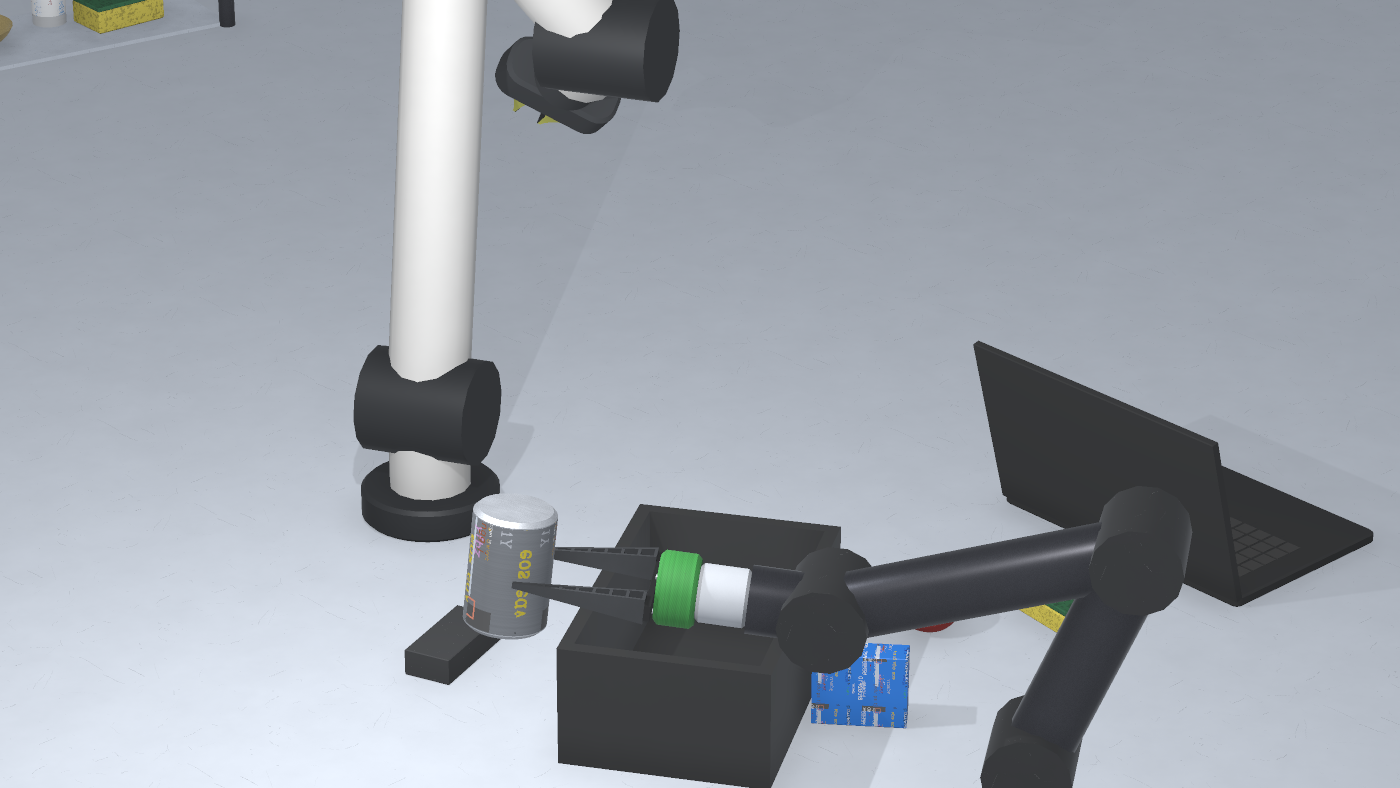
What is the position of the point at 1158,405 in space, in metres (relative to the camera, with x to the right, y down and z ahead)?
(0.502, 0.013, 4.331)

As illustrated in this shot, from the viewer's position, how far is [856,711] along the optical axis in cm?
369.0

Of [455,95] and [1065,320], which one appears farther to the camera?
[1065,320]

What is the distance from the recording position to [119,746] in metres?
3.661

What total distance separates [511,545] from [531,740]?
337mm

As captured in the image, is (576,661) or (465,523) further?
(465,523)

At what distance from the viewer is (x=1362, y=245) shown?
473.7cm

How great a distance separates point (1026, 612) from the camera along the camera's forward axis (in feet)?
12.768

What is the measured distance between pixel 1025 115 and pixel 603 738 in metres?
1.733

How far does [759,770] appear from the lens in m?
3.586

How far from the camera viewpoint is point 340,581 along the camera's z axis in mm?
3956

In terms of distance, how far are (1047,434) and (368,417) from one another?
2.255 ft

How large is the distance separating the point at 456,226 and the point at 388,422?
21.4cm

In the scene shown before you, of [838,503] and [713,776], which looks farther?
[838,503]

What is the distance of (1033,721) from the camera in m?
3.381

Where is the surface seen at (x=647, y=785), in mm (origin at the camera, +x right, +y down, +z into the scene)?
(-48, 357, 3599)

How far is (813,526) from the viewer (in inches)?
149.78

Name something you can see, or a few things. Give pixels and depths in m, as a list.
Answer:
- laptop [1125, 446]: 3.899 m
